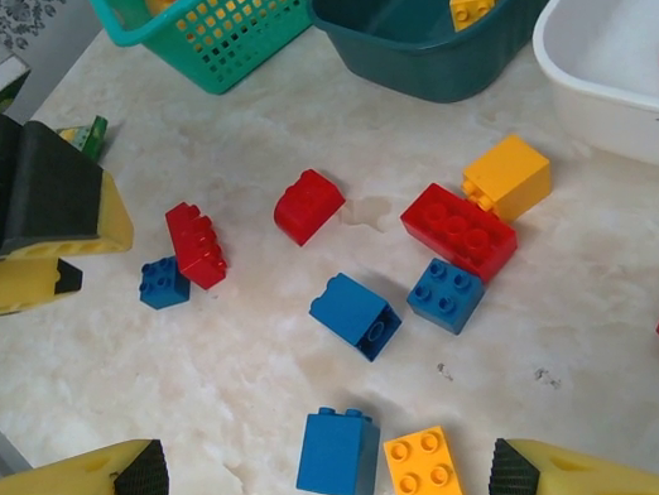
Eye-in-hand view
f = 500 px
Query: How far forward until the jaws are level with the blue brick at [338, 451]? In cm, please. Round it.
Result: 12 cm
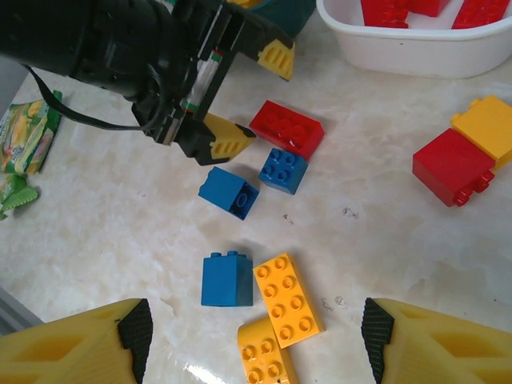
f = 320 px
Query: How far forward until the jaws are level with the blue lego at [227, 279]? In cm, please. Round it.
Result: 13 cm
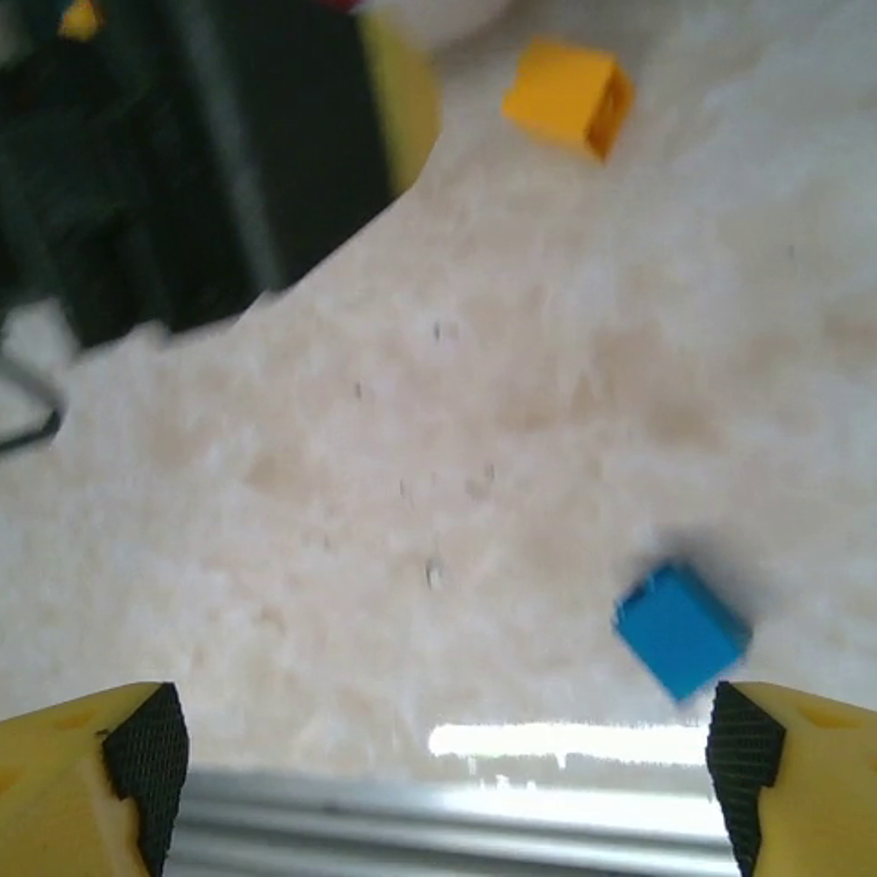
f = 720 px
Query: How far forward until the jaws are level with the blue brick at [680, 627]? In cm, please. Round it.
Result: 14 cm
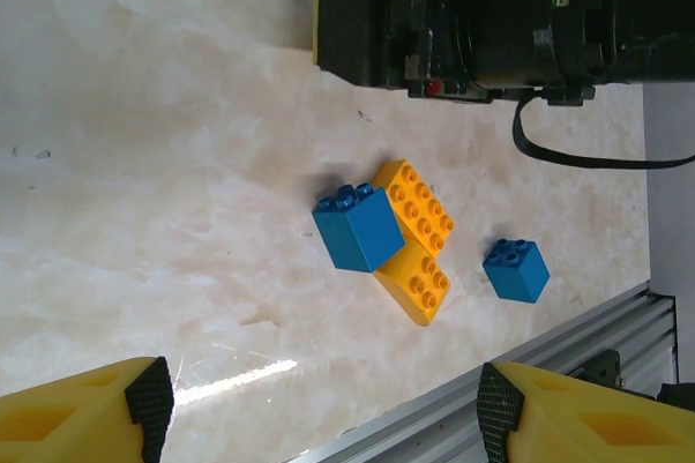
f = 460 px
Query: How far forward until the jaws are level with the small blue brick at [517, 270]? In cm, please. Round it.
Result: 22 cm
